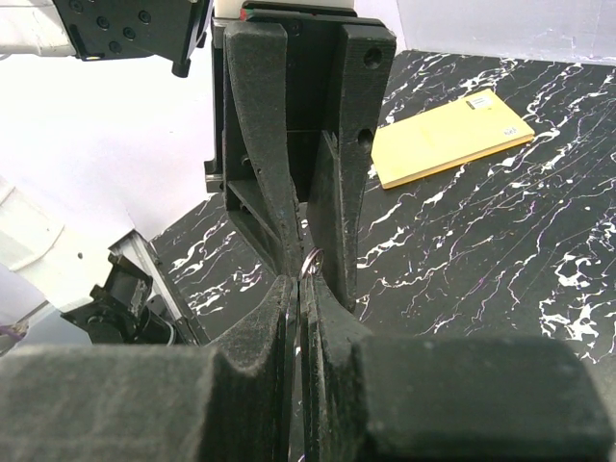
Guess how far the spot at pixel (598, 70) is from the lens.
~56.8 cm
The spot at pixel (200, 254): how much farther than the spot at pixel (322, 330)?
~53.3 cm
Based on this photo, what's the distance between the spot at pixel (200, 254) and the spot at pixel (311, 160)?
~47.1 cm
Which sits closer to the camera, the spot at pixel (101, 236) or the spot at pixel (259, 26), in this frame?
The spot at pixel (259, 26)
